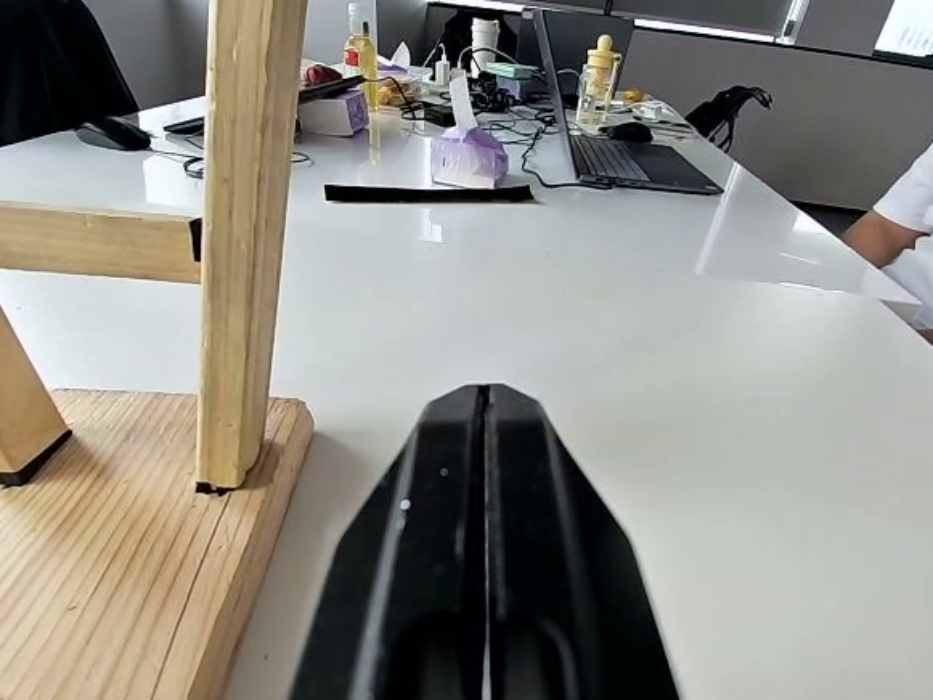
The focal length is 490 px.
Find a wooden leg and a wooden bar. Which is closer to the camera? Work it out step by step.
Wooden leg: pixel (259, 8), depth ≈ 14.3 cm
Wooden bar: pixel (73, 241), depth ≈ 17.7 cm
Compare the depths: 14.3 < 17.7
Answer: wooden leg
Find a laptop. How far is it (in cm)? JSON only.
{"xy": [604, 162], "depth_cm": 87.7}
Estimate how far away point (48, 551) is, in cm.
17.7
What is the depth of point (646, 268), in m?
0.539
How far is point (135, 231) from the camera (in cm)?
17.8
